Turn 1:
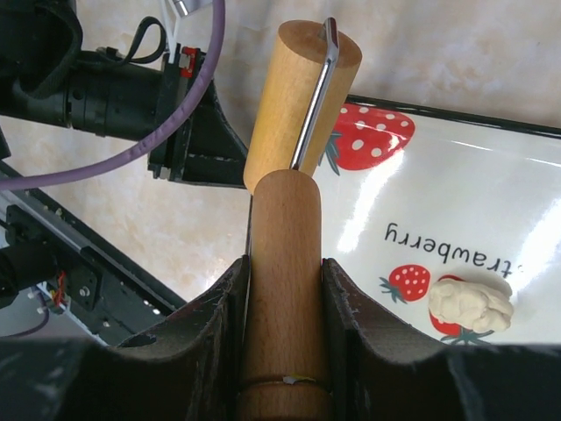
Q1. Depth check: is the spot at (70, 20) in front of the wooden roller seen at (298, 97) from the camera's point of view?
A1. no

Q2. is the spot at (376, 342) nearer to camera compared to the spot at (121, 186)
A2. yes

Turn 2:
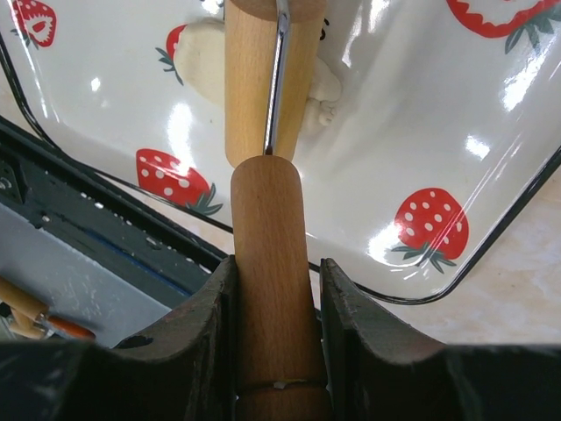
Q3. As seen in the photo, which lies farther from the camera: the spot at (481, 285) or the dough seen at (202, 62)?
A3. The spot at (481, 285), by depth.

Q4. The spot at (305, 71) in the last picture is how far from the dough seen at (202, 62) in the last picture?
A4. They're about 3.0 inches apart.

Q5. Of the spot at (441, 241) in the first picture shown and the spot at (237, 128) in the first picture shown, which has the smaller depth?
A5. It looks like the spot at (441, 241) in the first picture shown is nearer.

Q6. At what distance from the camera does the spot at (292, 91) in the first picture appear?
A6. 6.5 inches.

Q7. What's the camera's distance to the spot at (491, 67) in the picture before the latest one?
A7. Estimated at 9.9 inches.

